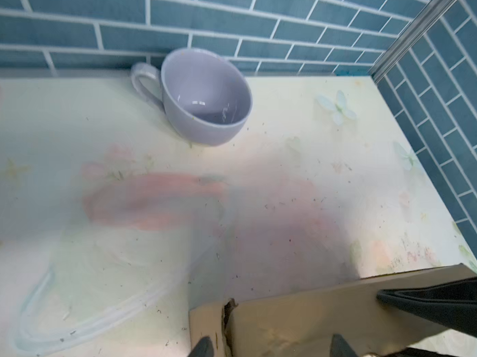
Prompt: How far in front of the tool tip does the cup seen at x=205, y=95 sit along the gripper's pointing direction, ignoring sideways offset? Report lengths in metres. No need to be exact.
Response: 0.34

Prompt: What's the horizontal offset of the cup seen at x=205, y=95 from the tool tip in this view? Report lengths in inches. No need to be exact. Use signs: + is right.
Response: -4

